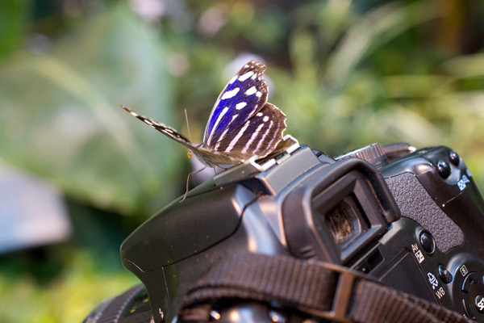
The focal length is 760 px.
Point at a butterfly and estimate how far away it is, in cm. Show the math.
Location: (235, 122)
Opposite edges: (181, 143), (276, 107)
Apparent size = √((276 - 181)² + (143 - 107)²) = 102 px
Actual size ≈ 4.0 cm
Distance = focal length × actual size / apparent size = 760 × 4.0 / 102 = 29.8 cm
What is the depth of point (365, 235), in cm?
27.2
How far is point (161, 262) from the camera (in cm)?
27.9
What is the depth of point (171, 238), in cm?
27.6
